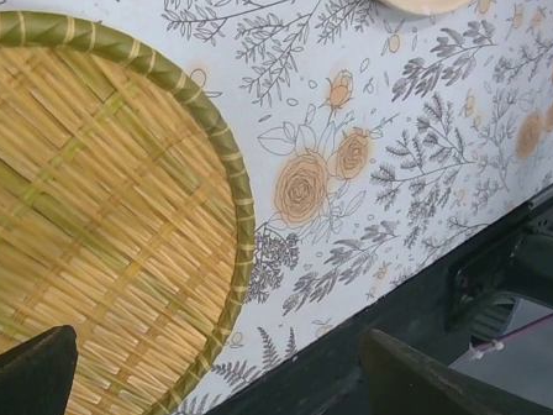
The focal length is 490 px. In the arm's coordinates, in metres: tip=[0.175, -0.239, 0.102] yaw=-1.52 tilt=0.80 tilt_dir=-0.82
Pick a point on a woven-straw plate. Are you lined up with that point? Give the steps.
Woven-straw plate: at (40, 177)
Going straight down, the gripper lands at: (109, 269)
Error right in the image: about -0.024 m
Error up in the image: about 0.042 m
Image right, in the arm's axes = (cos(yaw), sin(yaw)) = (cos(-1.52), sin(-1.52)) = (0.051, -0.999)
Image up, in the arm's axes = (-sin(yaw), cos(yaw)) = (0.999, 0.051)
Move = error right * image right + error up * image up = -0.024 * (0.051, -0.999) + 0.042 * (0.999, 0.051) = (0.041, 0.026) m
Target = tip + move = (0.175, -0.239) + (0.041, 0.026) = (0.216, -0.213) m
Length of the move = sqrt(0.041^2 + 0.026^2) = 0.049 m
Lined up (within 0.02 m)? 0.049 >= 0.02, so no
